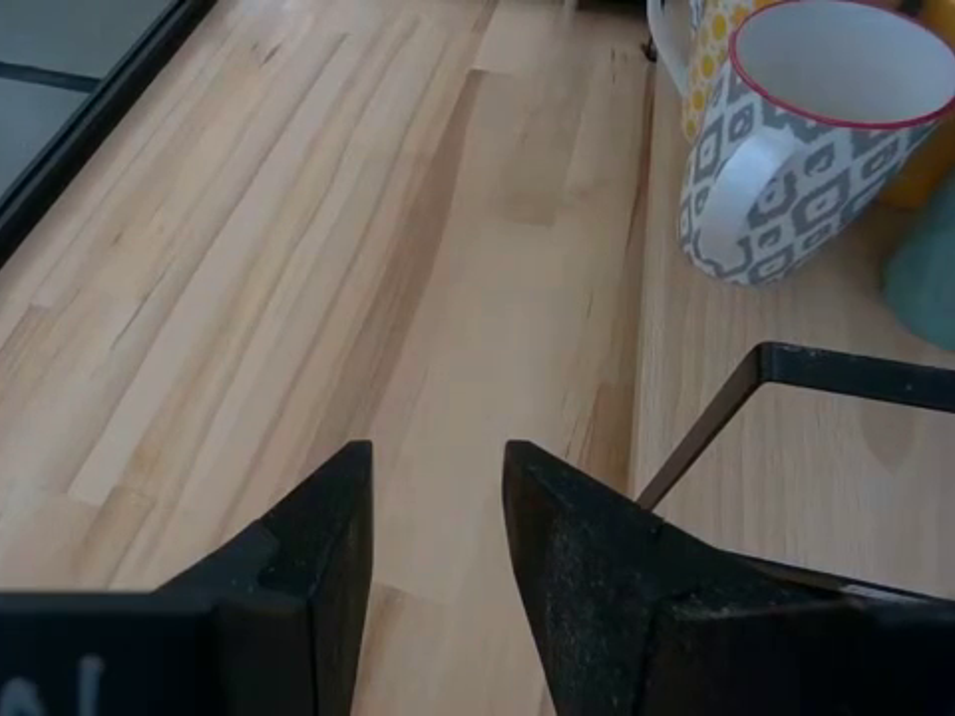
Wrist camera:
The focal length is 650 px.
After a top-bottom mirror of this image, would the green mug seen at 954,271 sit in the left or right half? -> Right
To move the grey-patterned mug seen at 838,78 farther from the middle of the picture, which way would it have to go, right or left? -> Right
